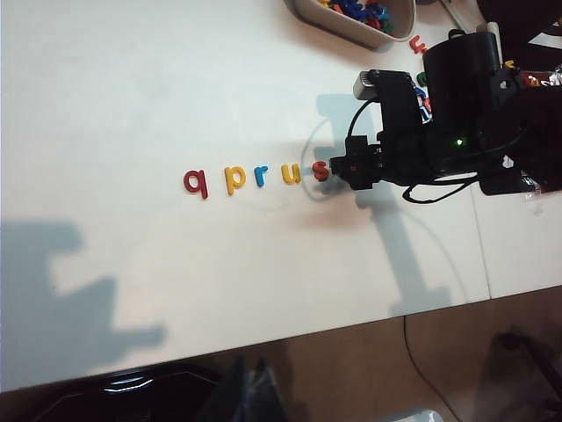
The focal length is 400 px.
**Question:** Work out how much farther pixel (151, 392) lies from the camera than pixel (481, 32) does.
a. 0.351 meters b. 0.214 meters c. 0.576 meters
**Answer:** c

**Question:** Pixel (38, 302) vs pixel (304, 215), which is nearer the lens?
a. pixel (38, 302) b. pixel (304, 215)
**Answer:** a

**Question:** Find the real distance, not the image one, between pixel (38, 302) and pixel (372, 79).
a. 0.396 meters b. 0.806 meters c. 3.328 meters d. 1.637 meters
**Answer:** a

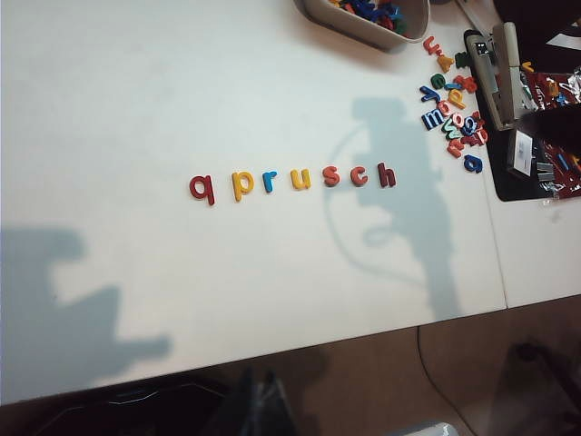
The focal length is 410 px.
**Question:** Work out how much farther pixel (380, 83) lies from the camera than pixel (86, 222) does.
a. 0.405 meters b. 0.189 meters c. 0.594 meters d. 0.277 meters
**Answer:** b

**Question:** Pixel (408, 355) vs pixel (219, 82), which is nearer the lens?
a. pixel (408, 355) b. pixel (219, 82)
**Answer:** b

**Question:** Find the real distance, not the image one, between pixel (191, 113) and pixel (380, 83).
a. 0.072 meters b. 0.141 meters c. 0.275 meters
**Answer:** c

